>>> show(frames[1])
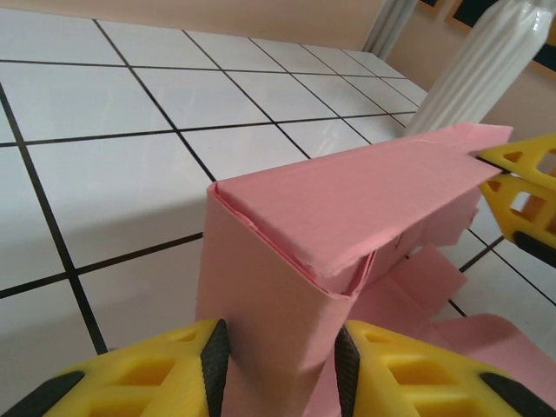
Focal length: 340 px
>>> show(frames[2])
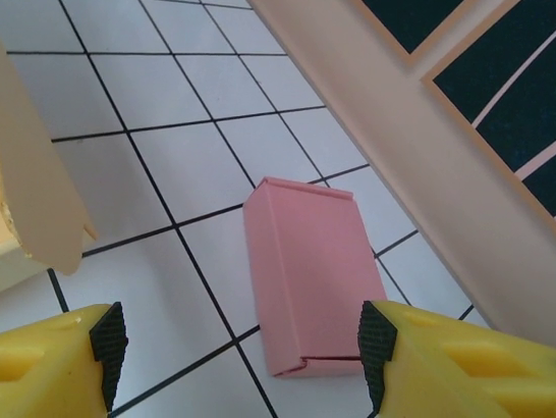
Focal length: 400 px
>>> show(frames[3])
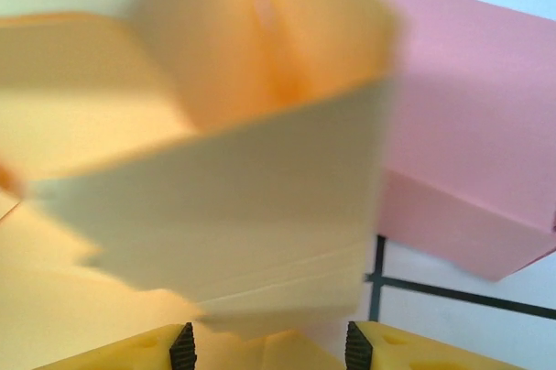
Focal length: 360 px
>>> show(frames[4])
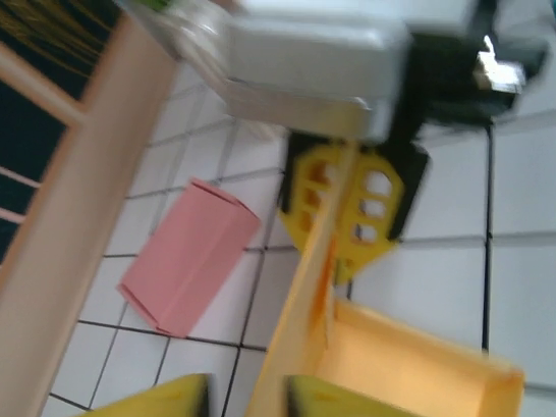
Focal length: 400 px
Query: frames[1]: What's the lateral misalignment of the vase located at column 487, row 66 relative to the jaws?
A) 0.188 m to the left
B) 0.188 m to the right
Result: B
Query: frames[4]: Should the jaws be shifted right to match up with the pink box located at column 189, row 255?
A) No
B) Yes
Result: A
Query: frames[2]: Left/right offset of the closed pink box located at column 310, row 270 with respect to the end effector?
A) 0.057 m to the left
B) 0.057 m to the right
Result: B
